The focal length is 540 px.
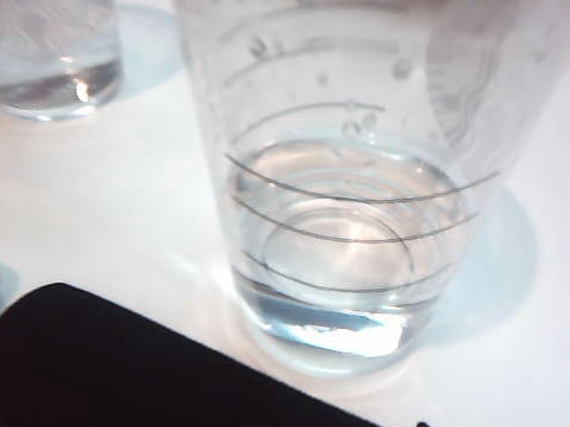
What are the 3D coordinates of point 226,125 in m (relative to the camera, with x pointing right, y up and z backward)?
(-0.027, 0.041, -0.250)

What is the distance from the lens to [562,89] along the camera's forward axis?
0.273m

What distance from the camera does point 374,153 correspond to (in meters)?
0.237

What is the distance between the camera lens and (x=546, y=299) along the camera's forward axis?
184mm

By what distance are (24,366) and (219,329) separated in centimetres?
5.9

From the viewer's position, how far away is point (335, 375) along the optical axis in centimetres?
16.3

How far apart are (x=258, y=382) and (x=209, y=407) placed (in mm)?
16

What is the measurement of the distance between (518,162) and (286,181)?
0.099 metres

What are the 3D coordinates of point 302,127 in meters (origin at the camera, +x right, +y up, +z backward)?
(0.008, 0.040, -0.249)

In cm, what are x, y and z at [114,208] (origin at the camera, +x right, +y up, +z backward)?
(-6.8, 0.2, -21.2)

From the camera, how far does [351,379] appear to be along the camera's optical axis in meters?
0.162

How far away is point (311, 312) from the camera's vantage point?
0.178 metres

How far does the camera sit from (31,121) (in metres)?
0.251

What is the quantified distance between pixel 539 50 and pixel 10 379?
0.293 meters

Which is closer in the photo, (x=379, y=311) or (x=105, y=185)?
(x=379, y=311)

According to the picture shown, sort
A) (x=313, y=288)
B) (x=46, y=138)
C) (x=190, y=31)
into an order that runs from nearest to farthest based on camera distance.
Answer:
(x=313, y=288)
(x=46, y=138)
(x=190, y=31)

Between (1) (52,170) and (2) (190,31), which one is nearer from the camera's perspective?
(1) (52,170)

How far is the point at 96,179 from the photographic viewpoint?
0.223 m

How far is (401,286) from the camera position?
18.7 cm

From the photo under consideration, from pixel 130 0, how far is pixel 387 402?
0.289 metres

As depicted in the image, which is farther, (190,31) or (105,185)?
(190,31)

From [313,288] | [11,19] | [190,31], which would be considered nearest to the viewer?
[313,288]

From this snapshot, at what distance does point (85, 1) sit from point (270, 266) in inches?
5.48
